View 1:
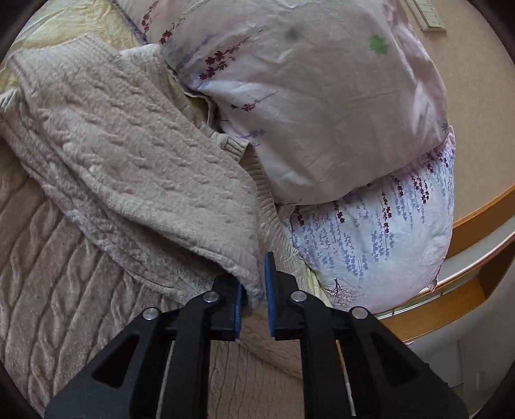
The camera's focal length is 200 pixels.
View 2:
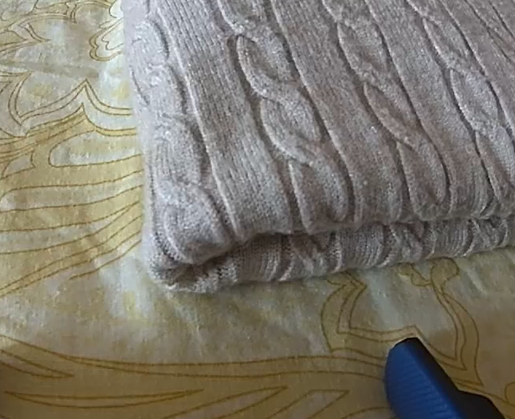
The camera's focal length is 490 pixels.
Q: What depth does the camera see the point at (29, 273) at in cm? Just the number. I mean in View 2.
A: 12.1
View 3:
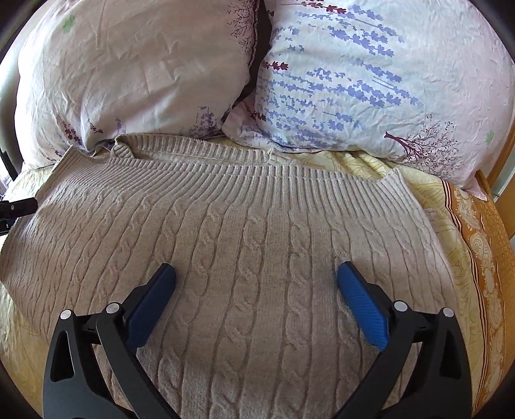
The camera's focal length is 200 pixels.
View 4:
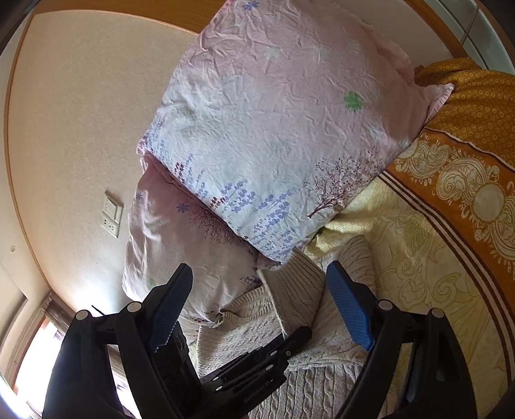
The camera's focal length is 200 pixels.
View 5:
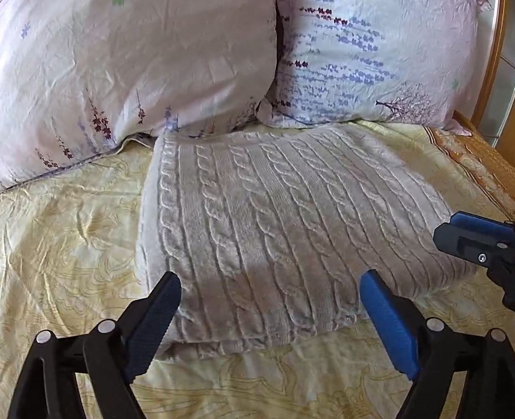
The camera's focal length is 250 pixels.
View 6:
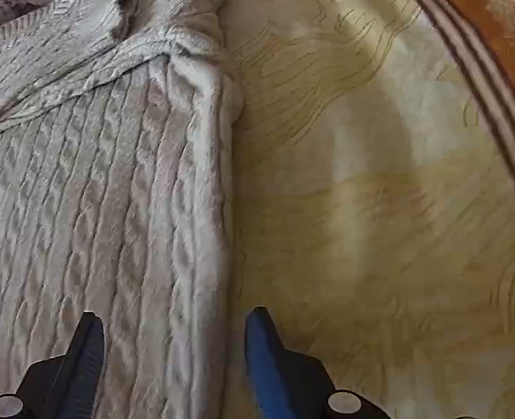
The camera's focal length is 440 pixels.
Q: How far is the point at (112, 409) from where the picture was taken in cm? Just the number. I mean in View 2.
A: 10.3
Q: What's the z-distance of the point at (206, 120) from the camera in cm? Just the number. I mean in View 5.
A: 30.5
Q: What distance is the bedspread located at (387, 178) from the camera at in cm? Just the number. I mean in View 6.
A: 13.3
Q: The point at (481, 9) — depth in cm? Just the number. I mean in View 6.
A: 15.3
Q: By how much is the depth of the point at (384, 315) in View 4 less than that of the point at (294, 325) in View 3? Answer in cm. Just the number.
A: 2.1
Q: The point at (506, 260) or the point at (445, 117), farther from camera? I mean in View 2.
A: point at (506, 260)
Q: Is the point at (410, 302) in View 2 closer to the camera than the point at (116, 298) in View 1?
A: No.
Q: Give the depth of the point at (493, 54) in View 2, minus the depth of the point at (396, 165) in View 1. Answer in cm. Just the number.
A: -9.7
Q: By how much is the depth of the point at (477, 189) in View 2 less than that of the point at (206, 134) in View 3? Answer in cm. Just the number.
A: 10.3
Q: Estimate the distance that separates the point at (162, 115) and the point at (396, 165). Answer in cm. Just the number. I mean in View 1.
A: 29.0
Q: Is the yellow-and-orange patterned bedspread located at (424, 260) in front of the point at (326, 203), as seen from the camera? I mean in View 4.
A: Yes.
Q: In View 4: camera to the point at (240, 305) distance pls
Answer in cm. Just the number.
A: 41.7
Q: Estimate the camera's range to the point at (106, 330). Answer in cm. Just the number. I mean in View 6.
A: 14.1
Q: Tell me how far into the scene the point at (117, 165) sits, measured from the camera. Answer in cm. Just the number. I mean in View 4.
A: 45.5
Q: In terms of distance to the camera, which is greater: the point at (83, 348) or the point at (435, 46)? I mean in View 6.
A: point at (435, 46)
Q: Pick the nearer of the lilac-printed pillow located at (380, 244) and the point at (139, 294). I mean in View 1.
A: point at (139, 294)
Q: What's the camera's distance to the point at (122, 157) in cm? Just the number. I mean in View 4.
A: 44.2
